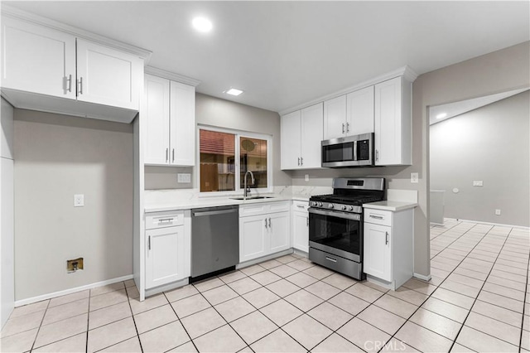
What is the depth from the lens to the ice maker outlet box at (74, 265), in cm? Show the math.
Edges: (66, 265), (83, 265)
Real size parallel to the image plane ≈ 18.3 cm
Apparent size = 83 - 66 = 17 px
Focal length ≈ 230 px
Depth = focal length * real size / apparent size = 230 * 18.3 / 17 = 247.6 cm
